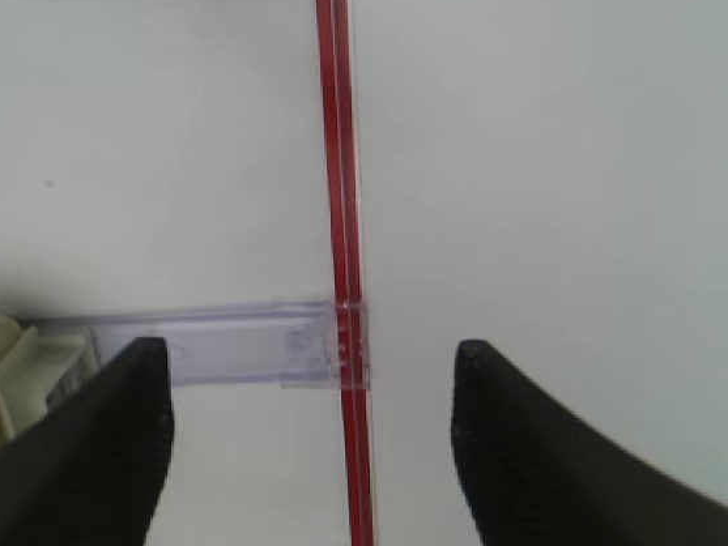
The side of the gripper that the red strip located at (343,247) is on is the right.
The remaining forward travel before the fingers are even with the red strip located at (343,247) is 124 millimeters.
